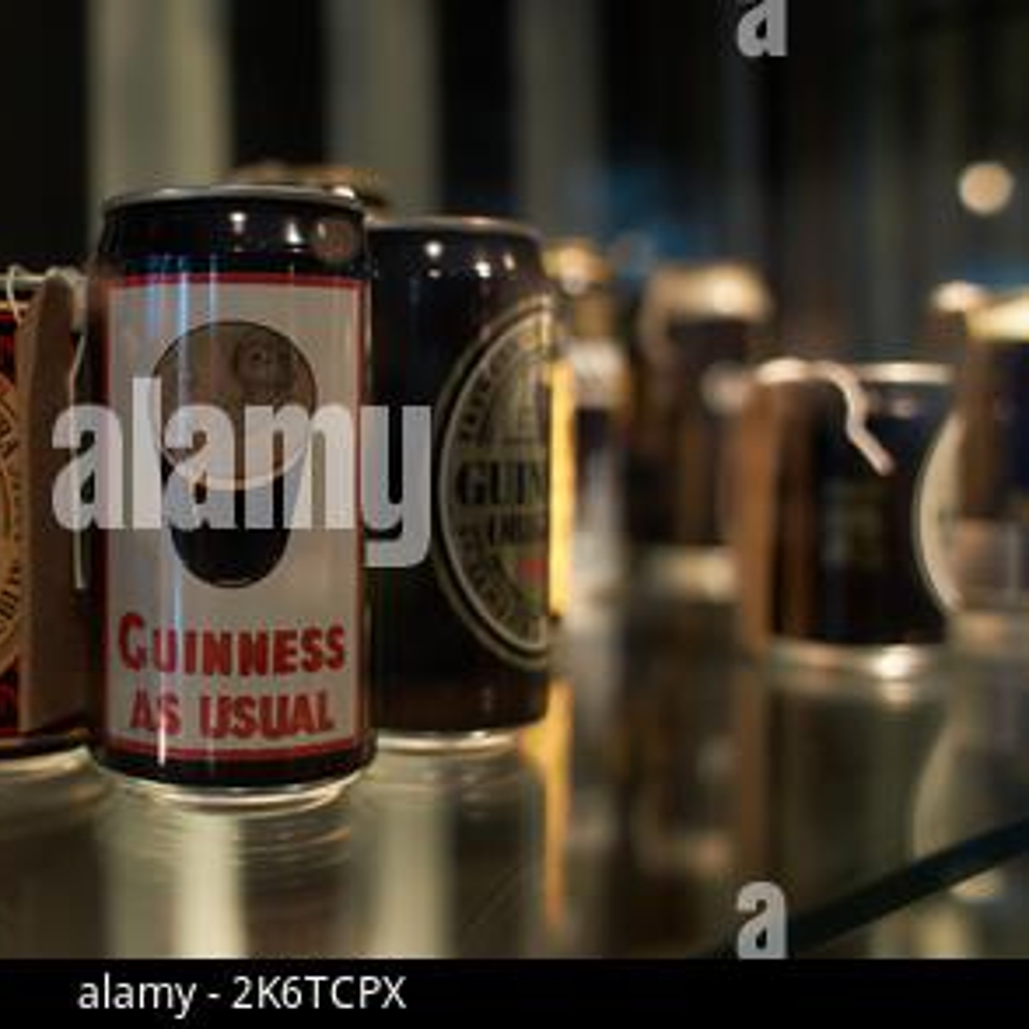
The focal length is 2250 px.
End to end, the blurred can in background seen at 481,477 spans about 0.14 m.
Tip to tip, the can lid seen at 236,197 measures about 0.06 m.
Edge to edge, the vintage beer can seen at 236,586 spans 0.06 m.
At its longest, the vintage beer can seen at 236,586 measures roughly 0.15 m.
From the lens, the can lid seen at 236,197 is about 0.55 m away.
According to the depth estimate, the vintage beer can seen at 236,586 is 0.55 m from the camera.
